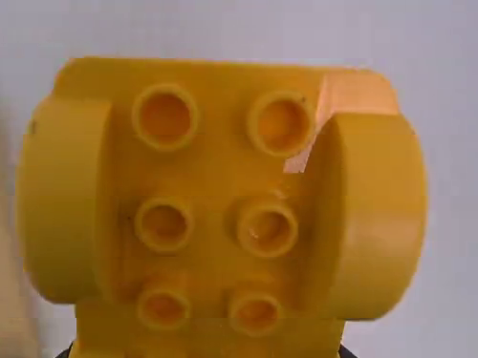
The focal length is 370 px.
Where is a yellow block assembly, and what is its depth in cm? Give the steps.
Pixel: (215, 187)
Edges: (24, 256), (419, 256)
Span in the image = 419 - 24 = 395 px
Actual span ≈ 6.0 cm
Distance from the camera = focal length × actual span / span in the image = 370 × 6.0 / 395 = 5.6 cm
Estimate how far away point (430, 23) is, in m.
0.208
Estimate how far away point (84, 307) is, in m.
0.071
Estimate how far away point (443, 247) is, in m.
0.236
